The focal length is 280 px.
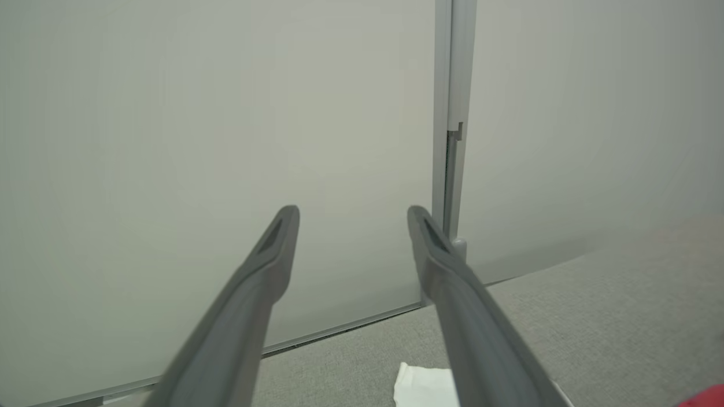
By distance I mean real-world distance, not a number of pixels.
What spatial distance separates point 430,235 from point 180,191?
1.590 feet

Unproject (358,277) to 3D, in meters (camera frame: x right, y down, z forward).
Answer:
(-0.006, 0.157, 0.605)

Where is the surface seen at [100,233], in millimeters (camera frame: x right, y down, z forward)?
(-434, 51, 459)

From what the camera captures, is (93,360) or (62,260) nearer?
(62,260)

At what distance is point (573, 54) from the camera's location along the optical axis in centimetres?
49.0

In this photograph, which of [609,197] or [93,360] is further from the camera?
[609,197]

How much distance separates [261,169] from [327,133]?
0.124 meters

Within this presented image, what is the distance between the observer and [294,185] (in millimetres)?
490

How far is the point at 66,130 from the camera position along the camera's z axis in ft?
1.263

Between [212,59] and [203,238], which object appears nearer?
[212,59]

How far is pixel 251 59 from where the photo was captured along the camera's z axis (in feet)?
1.302

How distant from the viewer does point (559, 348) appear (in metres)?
0.274

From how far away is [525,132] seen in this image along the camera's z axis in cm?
54.1

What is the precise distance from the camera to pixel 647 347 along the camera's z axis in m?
0.259

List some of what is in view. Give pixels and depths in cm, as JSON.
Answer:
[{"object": "white sleeve", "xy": [423, 388], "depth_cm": 25.7}]

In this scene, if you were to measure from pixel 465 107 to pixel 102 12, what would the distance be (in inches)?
21.57

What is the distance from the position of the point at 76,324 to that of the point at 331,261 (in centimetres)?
50.5

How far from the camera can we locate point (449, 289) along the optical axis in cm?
7.4
